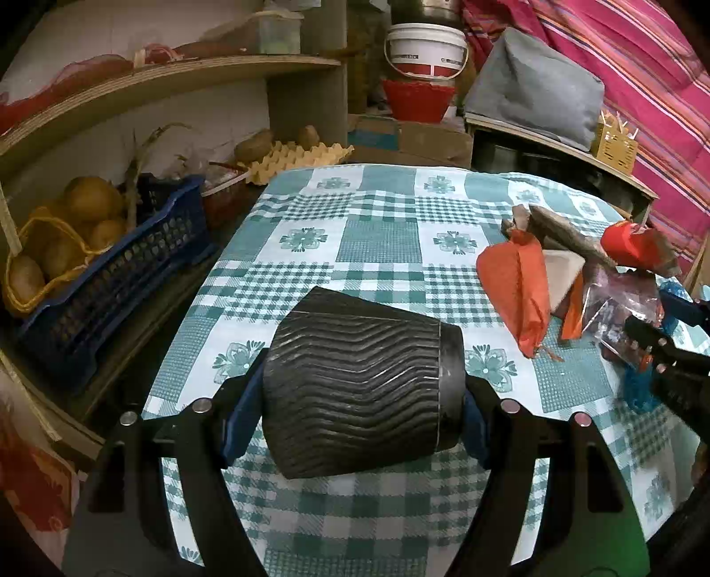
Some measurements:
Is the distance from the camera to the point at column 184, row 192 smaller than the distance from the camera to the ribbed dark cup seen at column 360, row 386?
no
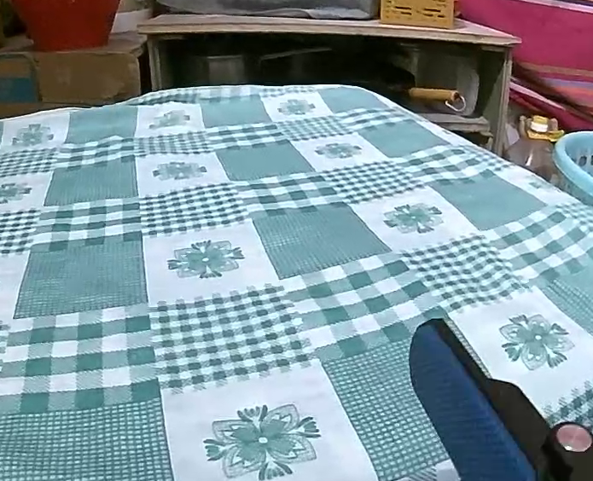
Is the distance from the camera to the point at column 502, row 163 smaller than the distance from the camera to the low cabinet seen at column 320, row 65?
yes
